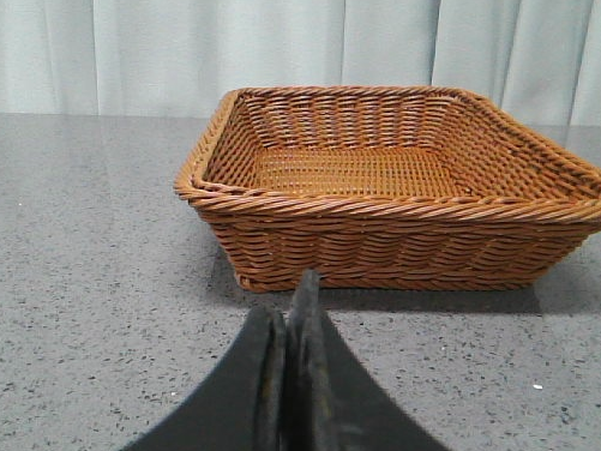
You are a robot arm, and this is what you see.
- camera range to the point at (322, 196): 29.5 cm.
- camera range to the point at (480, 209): 28.8 cm.
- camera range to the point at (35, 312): 31.5 cm.
